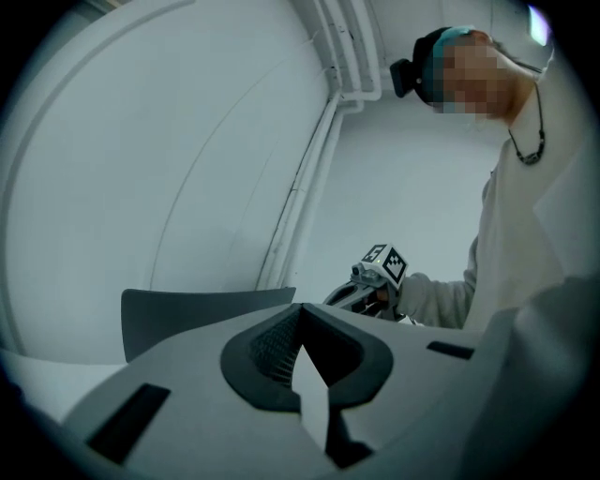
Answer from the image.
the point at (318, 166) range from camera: 104 cm
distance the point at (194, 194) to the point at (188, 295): 31 cm
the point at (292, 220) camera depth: 75 cm
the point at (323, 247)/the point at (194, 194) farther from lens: the point at (323, 247)
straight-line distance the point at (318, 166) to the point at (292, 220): 59 cm
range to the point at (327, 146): 108 cm
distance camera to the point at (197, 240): 42 cm
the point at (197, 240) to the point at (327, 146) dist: 118 cm
